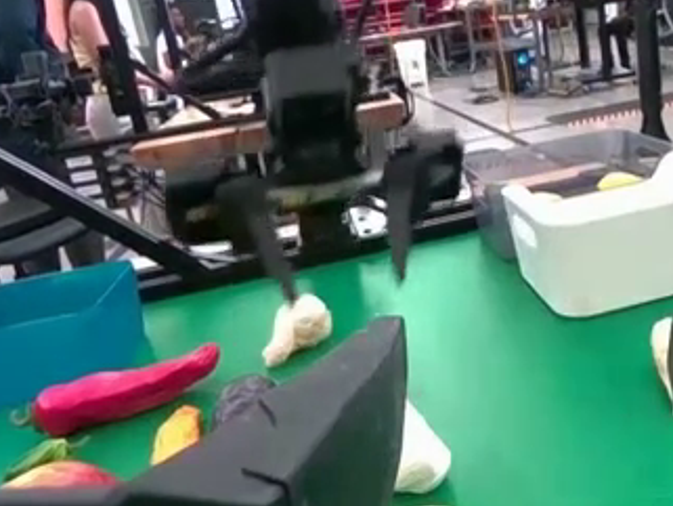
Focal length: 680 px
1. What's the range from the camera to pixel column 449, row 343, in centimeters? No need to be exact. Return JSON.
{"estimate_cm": 53}
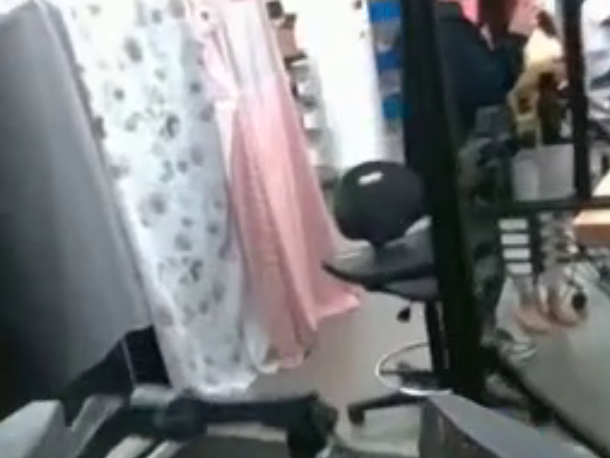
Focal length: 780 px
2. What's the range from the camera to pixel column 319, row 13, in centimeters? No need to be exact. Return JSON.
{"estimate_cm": 440}
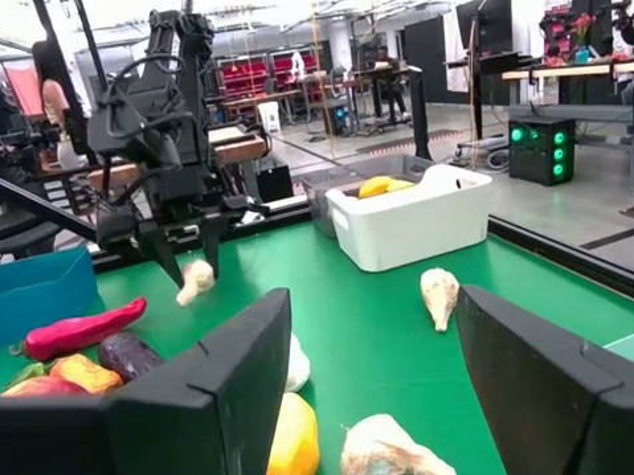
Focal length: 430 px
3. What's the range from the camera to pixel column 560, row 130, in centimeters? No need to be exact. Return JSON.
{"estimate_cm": 313}
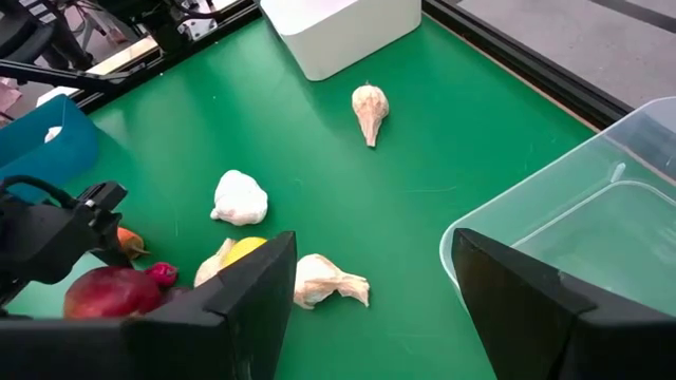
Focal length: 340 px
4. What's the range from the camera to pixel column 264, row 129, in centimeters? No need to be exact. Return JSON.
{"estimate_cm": 46}
